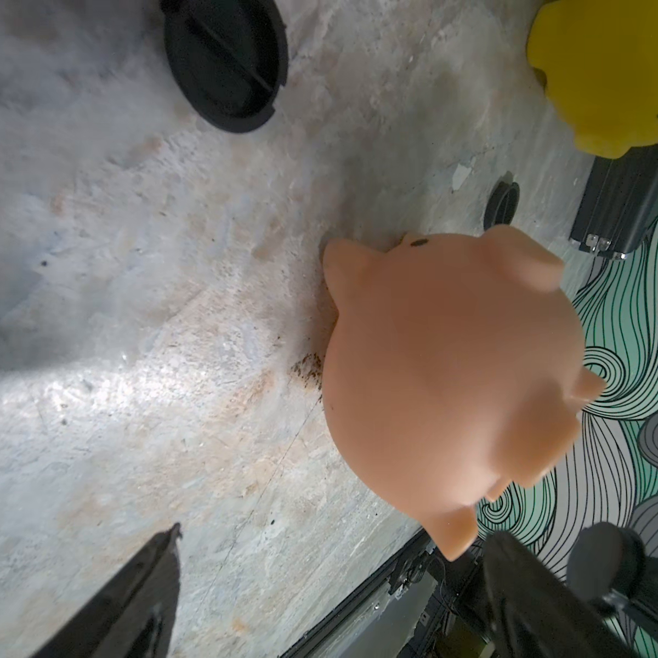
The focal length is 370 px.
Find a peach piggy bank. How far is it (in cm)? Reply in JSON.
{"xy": [460, 385], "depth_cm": 12.4}
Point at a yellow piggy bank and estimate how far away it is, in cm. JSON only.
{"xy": [654, 69], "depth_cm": 17.4}
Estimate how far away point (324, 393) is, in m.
0.175
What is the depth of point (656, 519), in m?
0.639
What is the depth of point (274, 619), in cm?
28.9
